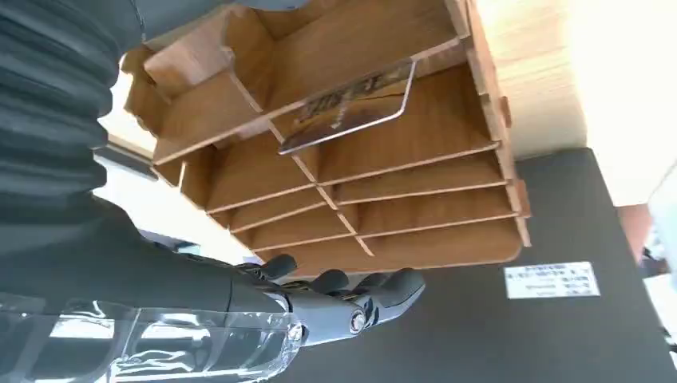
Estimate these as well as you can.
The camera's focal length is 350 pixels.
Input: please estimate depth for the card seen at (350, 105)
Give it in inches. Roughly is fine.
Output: Depth: 5in.
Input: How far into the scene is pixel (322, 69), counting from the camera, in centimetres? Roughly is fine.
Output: 16cm from the camera.
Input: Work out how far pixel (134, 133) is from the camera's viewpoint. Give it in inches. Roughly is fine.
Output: About 14in from the camera.
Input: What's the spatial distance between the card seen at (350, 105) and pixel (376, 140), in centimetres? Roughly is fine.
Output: It comes to 6cm.
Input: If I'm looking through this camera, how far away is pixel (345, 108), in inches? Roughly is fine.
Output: I'd estimate 5in.
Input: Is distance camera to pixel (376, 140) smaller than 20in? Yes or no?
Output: yes
